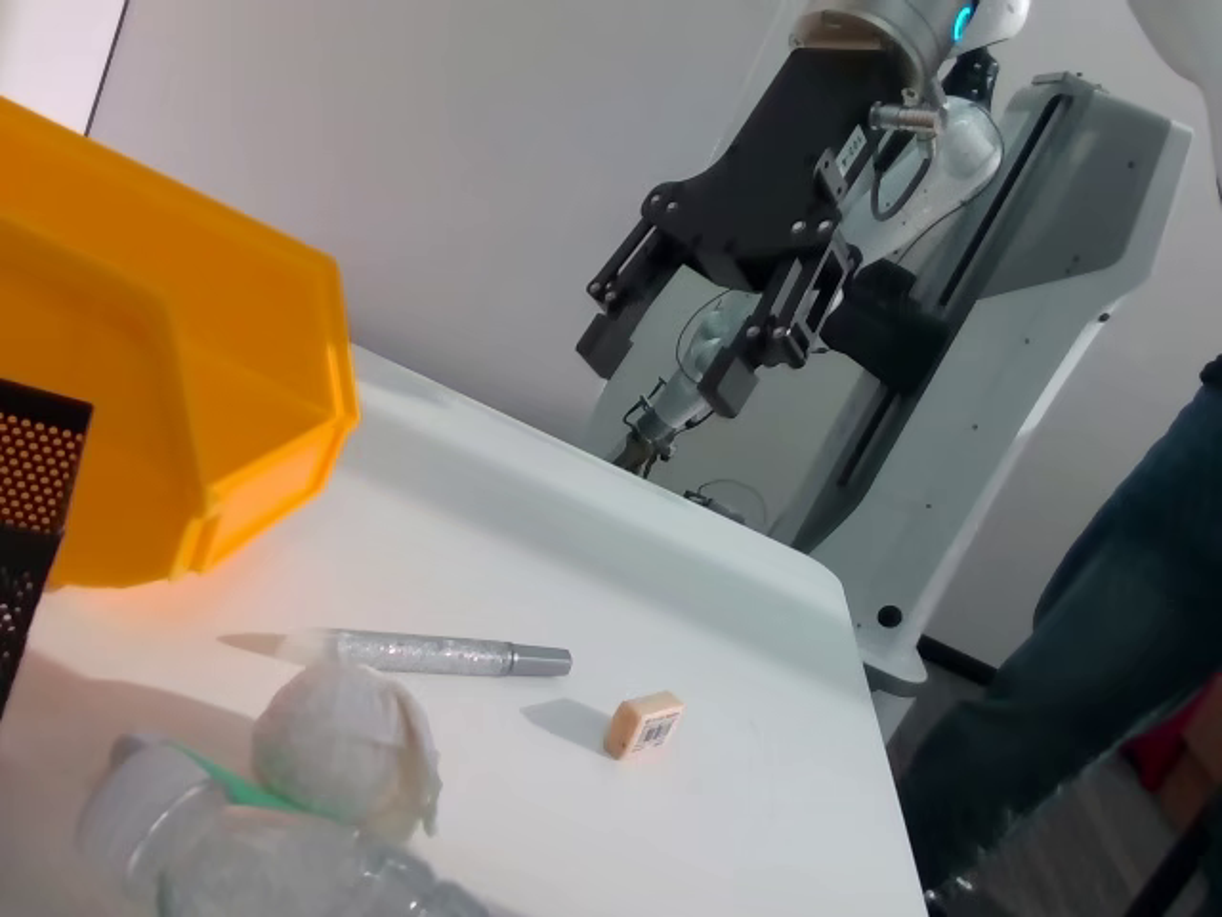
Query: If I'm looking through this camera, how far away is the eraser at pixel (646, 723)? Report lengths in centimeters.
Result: That's 46.3 centimeters.
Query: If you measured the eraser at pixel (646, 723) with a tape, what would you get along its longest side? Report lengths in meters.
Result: Probably 0.036 meters.
